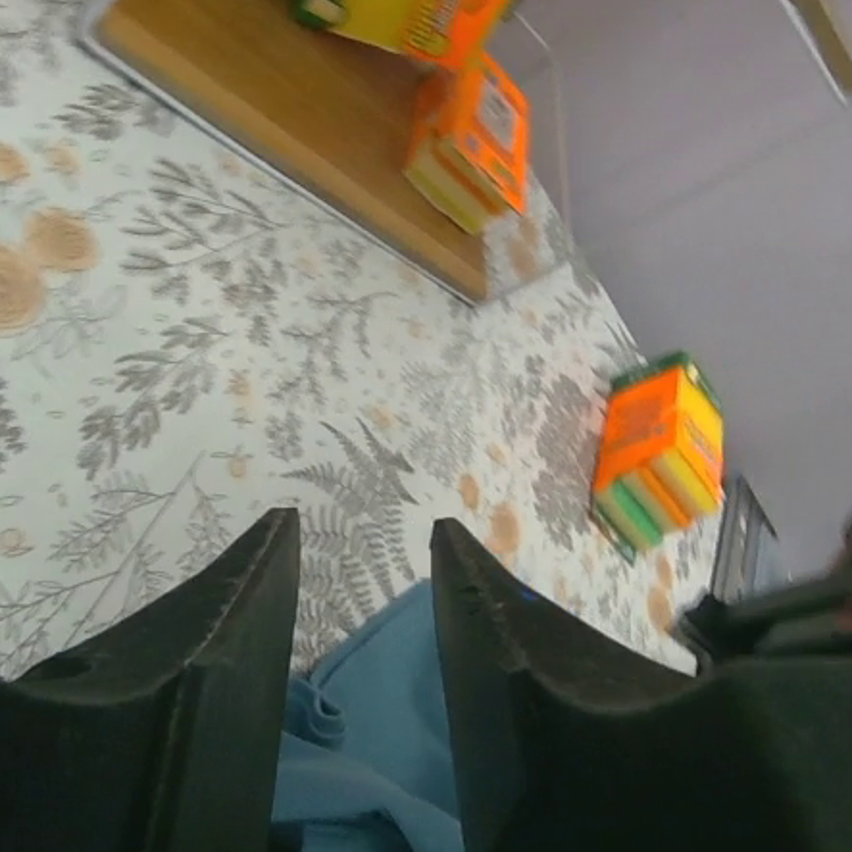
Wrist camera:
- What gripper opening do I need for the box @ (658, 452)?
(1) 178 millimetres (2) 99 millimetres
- 2
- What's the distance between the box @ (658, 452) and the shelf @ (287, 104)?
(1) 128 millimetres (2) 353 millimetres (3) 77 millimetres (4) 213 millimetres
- 2
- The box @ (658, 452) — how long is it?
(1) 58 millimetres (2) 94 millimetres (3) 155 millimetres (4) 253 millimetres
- 3
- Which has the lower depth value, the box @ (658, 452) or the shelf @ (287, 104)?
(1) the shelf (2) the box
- 1
